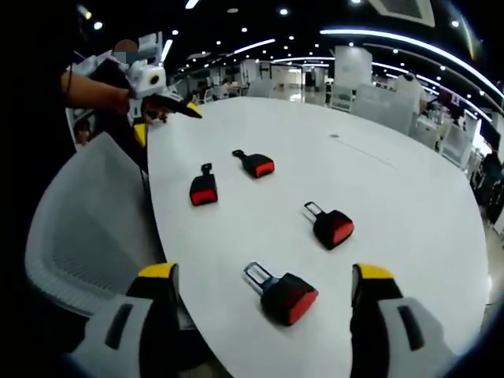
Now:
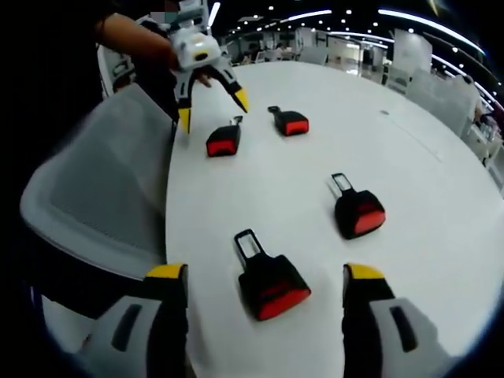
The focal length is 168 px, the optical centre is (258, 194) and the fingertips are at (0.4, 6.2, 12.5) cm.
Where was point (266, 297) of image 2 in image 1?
[290, 304]
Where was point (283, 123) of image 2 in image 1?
[251, 166]
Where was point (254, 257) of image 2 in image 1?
[265, 281]
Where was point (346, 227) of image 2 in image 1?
[326, 242]
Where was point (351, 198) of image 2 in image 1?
[324, 219]
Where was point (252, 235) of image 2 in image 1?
[257, 266]
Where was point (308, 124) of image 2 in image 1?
[273, 164]
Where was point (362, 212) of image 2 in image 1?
[336, 227]
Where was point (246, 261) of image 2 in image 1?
[260, 286]
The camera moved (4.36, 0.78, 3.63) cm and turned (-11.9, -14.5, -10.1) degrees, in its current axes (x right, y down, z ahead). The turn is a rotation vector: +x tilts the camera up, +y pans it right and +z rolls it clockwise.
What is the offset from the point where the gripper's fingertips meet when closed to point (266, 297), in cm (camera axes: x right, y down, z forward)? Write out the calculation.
Match in image 1: (290, 304)
Lens distortion: large, but it has little effect on this depth
With the camera's turn undone = (290, 304) rotated by (11.9, 14.5, 10.1) degrees = (314, 272)
Parallax in x = 314 - 266 = 48 px
Pixels from centre = 314 - 258 = 56 px
Depth = (focal length * move right - pixels from centre * move ahead) / parallax = (168 * 4.36 - 56 * 3.63) / 48 = (732.48 - 203.28) / 48 = 529.2 / 48 = 11.0 cm
Right of the camera ~ 0.7 cm
Down from the camera ~ 7.9 cm
Offset = (right, down, depth) - fingertips = (0.7, 7.9, 11.0) - (0.4, 6.2, 12.5) = (0.3, 1.7, -1.5) cm
Is that point where the fingertips would close? maybe
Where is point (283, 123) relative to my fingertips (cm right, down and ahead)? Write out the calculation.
Match in image 1: (251, 166)
Lens distortion: too large to triangulate
Depth ~ 27.7 cm
Right of the camera ~ 4.5 cm
Down from the camera ~ -12.7 cm
Offset = (right, down, depth) - fingertips = (4.5, -12.7, 27.7) - (0.4, 6.2, 12.5) = (4.1, -18.9, 15.2) cm
Is that point where the fingertips would close? no
